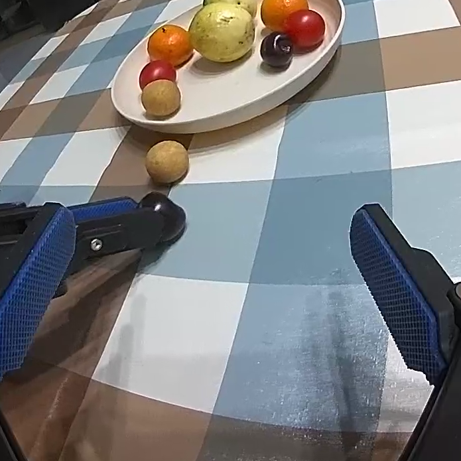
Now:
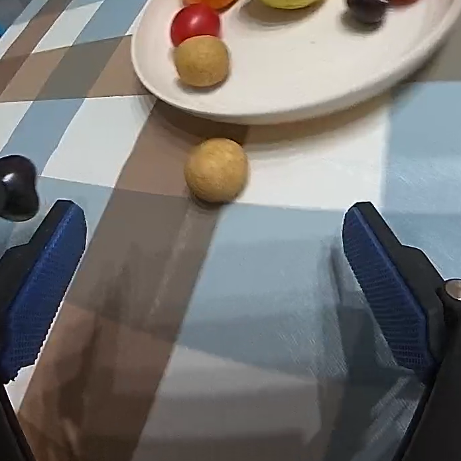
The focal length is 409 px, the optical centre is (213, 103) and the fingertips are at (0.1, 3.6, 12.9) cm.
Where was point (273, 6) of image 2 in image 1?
[212, 61]
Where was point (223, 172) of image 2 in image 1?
[170, 159]
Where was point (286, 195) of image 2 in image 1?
[214, 175]
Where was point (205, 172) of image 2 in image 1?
[158, 159]
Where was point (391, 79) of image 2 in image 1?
[283, 95]
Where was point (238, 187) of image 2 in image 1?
[181, 171]
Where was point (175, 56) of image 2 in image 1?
[142, 97]
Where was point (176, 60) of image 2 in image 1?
[143, 100]
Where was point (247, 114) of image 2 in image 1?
[186, 122]
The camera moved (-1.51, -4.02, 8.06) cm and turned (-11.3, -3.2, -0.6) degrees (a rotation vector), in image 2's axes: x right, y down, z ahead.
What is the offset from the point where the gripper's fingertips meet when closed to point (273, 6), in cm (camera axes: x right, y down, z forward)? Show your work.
Match in image 1: (212, 61)
Lens distortion: small
With the camera's turn undone = (212, 61) rotated by (11.3, 3.2, 0.6) degrees = (236, -23)
Shift in x = 236 − 273 = -37 px
Pixels from centre = 236 − 213 = 23 px
Depth = (focal length × move right − pixels from centre × move ahead) ÷ shift = (409 × (-1.51) − 23 × 8.06) ÷ (-37) = (-617.59 − 185.38) ÷ (-37) = -802.97 ÷ (-37) = 21.7 cm
Right of the camera ≈ 3.3 cm
Down from the camera ≈ -5.3 cm
Offset = (right, down, depth) − fingertips = (3.3, -5.3, 21.7) − (0.1, 3.6, 12.9) = (3.2, -8.9, 8.8) cm
Between the fingers? no
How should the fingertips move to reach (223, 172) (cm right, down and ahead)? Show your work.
Match in image 1: (170, 159)
Lens distortion: small
With the camera's turn undone = (170, 159) rotated by (11.3, 3.2, 0.6) degrees = (193, 78)
Shift in y = 78 − 172 = -94 px
Pixels from centre = 78 − 103 = -25 px
Depth = (focal length × move down − pixels from centre × move ahead) ÷ shift = (409 × (-4.02) − (-25) × 8.06) ÷ (-94) = (-1644.18 − (-201.5)) ÷ (-94) = -1442.68 ÷ (-94) = 15.3 cm
Right of the camera = (x − centre x) × depth ÷ focal length = (223 − 213) × 15.3 ÷ 409 = 0.4 cm
Down from the camera = (y − centre y) × depth ÷ focal length = (172 − 103) × 15.3 ÷ 409 = 2.6 cm
Offset = (right, down, depth) − fingertips = (0.4, 2.6, 15.3) − (0.1, 3.6, 12.9) = (0.3, -1.0, 2.4) cm
Between the fingers? no
